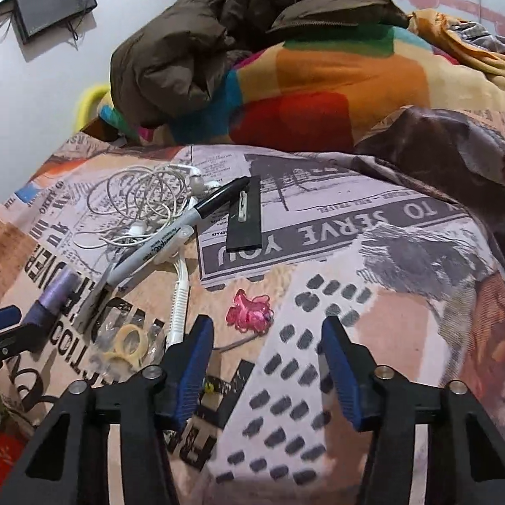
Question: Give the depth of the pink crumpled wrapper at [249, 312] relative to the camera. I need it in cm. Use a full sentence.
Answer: The pink crumpled wrapper at [249, 312] appears at a camera distance of 15.1 centimeters.

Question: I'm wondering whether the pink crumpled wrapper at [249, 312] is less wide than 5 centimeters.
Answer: yes

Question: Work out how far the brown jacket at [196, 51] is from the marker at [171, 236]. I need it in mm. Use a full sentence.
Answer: A string stretched from the brown jacket at [196, 51] to the marker at [171, 236] would measure 247 millimeters.

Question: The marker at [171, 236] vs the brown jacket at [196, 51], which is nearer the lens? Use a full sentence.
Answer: Comparing the marker at [171, 236] and the brown jacket at [196, 51], the smaller distance from the camera belongs to the marker.

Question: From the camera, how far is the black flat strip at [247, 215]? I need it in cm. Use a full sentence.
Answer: The estimated depth of the black flat strip at [247, 215] from the camera is 19.1 centimeters.

